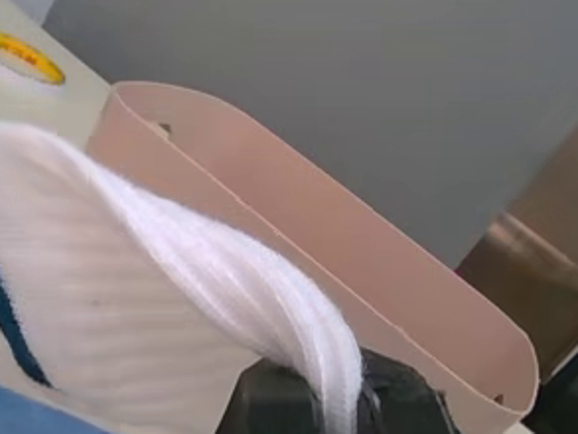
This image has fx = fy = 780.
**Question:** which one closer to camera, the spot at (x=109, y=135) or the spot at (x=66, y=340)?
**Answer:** spot at (x=66, y=340)

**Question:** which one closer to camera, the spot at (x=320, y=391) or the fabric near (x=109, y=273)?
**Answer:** spot at (x=320, y=391)

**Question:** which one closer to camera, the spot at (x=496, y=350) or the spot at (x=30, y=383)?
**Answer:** spot at (x=30, y=383)

